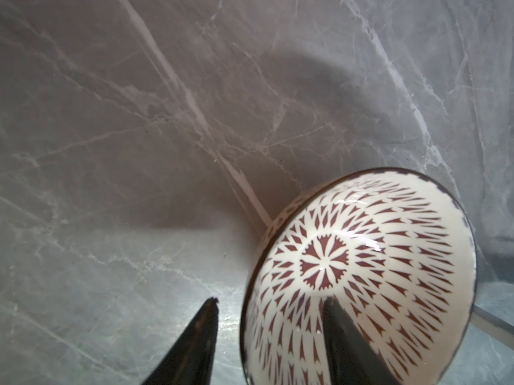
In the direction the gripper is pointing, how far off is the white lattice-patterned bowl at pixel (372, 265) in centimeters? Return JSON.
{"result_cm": 4.0}
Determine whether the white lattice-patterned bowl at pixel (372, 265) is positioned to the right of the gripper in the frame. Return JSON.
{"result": true}
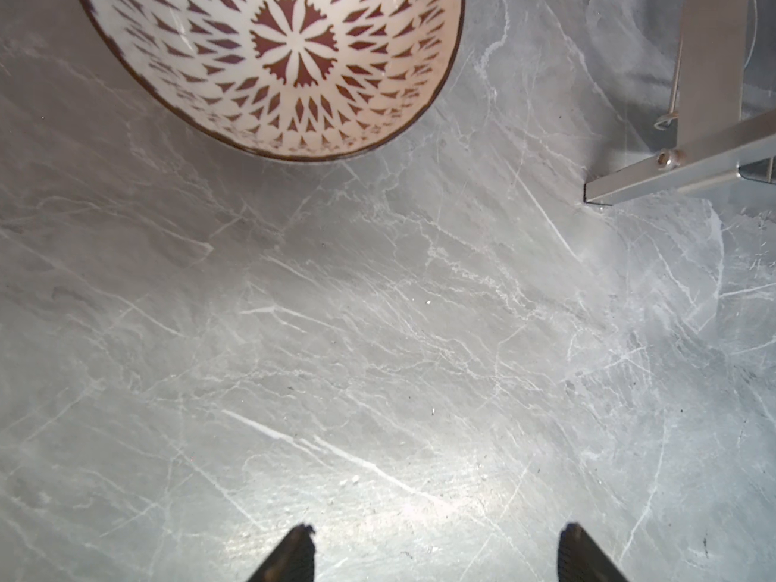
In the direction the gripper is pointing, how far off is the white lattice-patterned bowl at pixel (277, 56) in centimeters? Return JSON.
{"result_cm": 12.8}
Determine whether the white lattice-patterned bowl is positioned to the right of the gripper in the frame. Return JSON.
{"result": false}
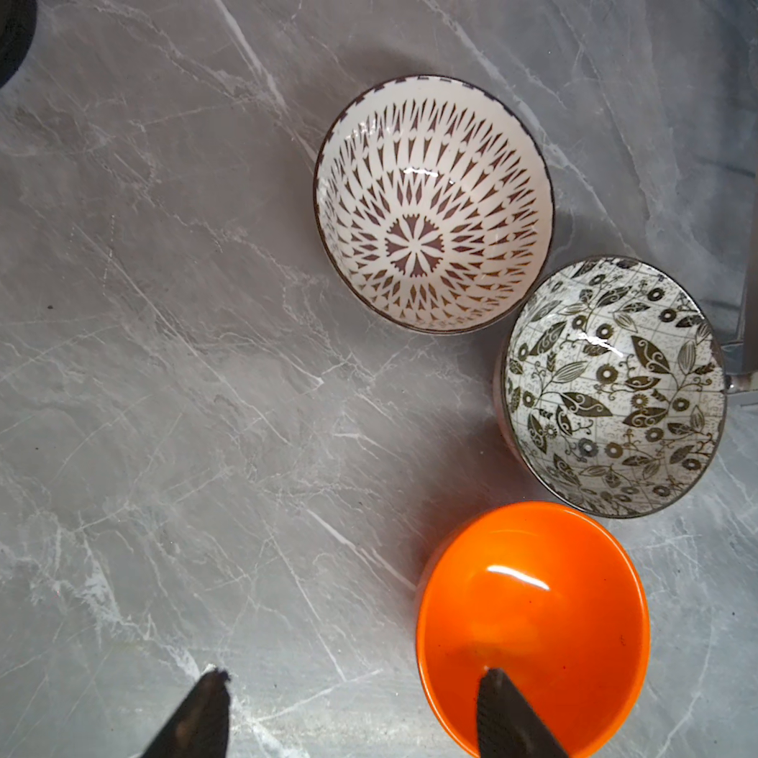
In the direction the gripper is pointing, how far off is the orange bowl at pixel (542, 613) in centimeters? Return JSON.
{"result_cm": 12.2}
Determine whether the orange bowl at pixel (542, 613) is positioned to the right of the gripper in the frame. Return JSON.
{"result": true}
